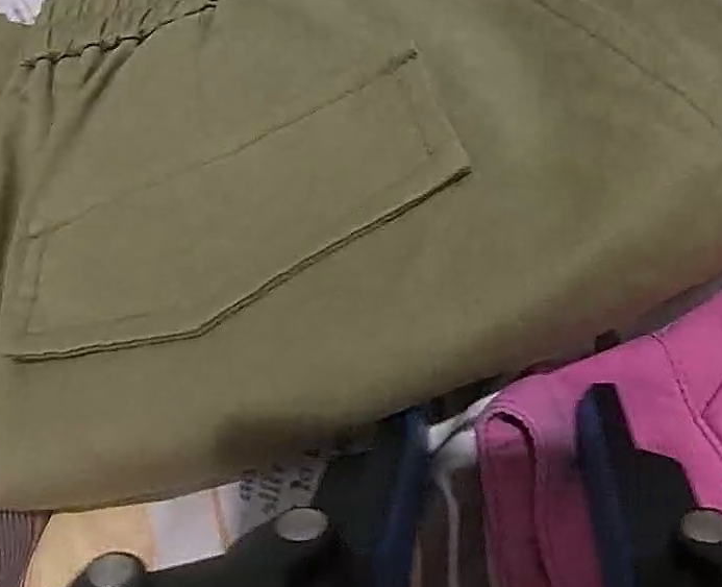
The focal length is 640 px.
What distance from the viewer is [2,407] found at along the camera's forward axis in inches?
5.52

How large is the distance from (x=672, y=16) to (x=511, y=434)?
3.50 inches

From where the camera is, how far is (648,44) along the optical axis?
10.9 cm

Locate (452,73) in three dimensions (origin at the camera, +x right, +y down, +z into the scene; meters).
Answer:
(0.019, -0.047, 0.132)

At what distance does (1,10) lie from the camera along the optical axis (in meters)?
0.24

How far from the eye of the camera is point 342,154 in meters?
0.13

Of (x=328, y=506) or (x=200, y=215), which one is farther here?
(x=200, y=215)

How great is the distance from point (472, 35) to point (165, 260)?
3.33 inches

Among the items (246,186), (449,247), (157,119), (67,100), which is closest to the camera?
(449,247)

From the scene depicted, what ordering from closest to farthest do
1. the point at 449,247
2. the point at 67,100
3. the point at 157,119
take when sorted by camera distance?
the point at 449,247 < the point at 157,119 < the point at 67,100

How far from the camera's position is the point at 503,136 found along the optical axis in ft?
0.39

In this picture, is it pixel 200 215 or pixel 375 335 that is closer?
pixel 375 335

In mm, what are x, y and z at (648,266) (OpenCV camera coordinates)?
(48, -4, 101)

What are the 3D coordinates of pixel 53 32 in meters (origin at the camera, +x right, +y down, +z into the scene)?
(-0.113, -0.086, 0.195)

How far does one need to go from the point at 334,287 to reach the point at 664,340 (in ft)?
0.21

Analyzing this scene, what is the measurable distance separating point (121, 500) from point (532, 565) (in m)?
0.09

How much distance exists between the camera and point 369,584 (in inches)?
2.99

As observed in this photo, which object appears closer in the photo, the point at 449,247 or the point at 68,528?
the point at 449,247

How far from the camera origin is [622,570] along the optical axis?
0.237 ft

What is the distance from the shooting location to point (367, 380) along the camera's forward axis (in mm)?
111

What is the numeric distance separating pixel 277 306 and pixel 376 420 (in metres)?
0.03

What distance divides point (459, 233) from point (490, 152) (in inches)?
0.72

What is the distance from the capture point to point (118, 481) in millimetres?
130
